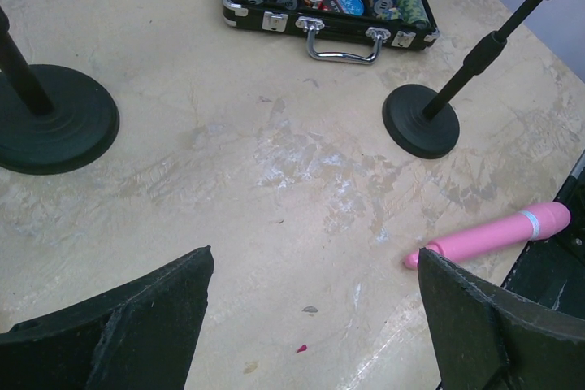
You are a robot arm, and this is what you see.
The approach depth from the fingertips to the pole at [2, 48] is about 6 inches.
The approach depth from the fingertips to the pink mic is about 7 inches.
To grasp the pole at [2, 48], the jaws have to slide left.
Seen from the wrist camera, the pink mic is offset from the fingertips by 10 inches to the right.
